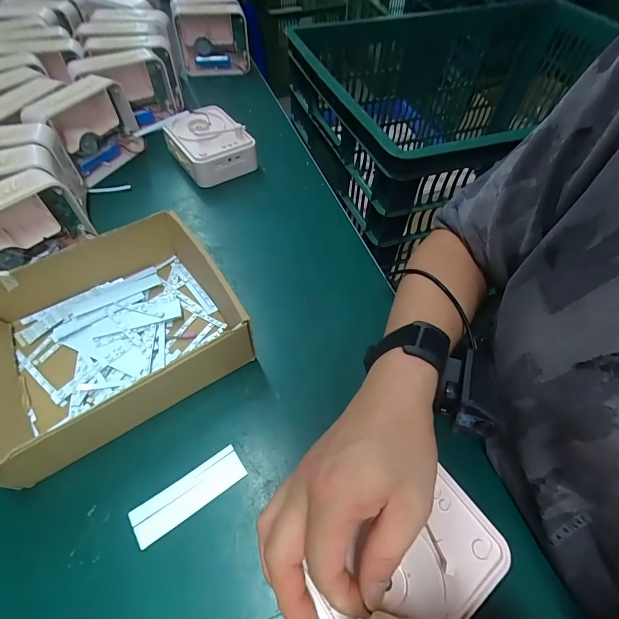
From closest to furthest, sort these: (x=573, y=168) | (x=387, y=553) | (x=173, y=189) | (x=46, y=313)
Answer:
1. (x=387, y=553)
2. (x=573, y=168)
3. (x=46, y=313)
4. (x=173, y=189)

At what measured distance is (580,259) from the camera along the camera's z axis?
21.7cm

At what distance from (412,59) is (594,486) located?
834 millimetres

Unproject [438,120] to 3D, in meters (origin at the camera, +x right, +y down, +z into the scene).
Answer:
(0.343, -0.500, 0.919)

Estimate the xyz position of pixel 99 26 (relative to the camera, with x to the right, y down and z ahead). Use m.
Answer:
(-0.353, -0.475, 0.586)

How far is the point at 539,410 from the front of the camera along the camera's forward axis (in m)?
0.241

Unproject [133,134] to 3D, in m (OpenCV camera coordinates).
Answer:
(-0.263, -0.261, 0.518)

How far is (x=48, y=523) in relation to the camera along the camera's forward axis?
26.2 centimetres

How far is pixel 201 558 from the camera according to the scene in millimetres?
253

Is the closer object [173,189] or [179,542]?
[179,542]

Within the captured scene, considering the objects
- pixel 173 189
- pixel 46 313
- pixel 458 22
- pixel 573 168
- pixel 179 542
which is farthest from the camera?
pixel 458 22

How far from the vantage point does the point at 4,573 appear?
245 millimetres

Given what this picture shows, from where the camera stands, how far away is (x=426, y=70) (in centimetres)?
76.6

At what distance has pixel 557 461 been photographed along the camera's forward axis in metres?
0.239

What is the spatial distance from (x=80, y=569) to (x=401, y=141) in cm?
102.2

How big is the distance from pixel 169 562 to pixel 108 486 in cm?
7.8

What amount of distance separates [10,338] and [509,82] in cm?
114.0

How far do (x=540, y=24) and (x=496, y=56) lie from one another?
11.6 centimetres

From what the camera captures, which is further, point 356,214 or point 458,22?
point 458,22

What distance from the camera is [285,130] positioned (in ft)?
1.899

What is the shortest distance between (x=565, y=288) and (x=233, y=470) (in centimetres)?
28.2

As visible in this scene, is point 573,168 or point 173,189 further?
point 173,189

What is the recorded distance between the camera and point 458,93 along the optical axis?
85.9 centimetres
